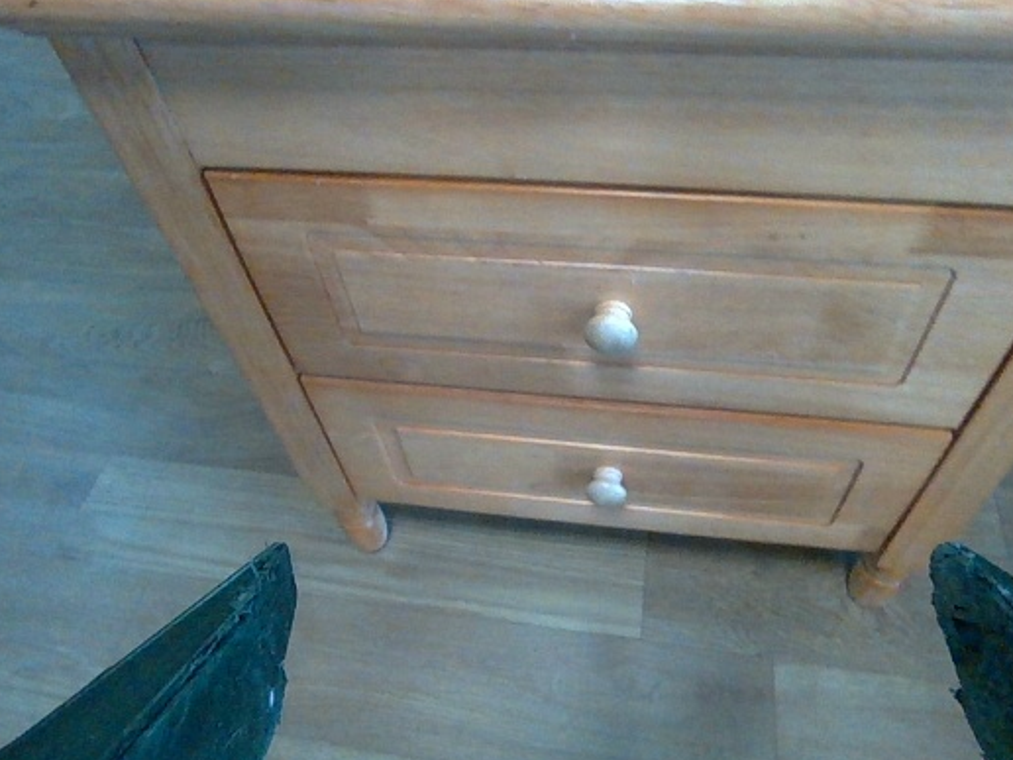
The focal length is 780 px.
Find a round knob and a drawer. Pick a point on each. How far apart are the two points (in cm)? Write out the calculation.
Round knob: pixel (609, 330), depth ≈ 36.0 cm
Drawer: pixel (801, 482), depth ≈ 47.2 cm
Gap across the image ≈ 15.2 cm
Depth gap = 47.2 - 36.0 = 11.2 cm
Total distance = √(gap across the image² + depth gap²) = √(15.2² + 11.2²) = 18.9 cm
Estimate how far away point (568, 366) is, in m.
0.413
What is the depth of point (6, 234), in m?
0.957
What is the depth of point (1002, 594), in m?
0.085
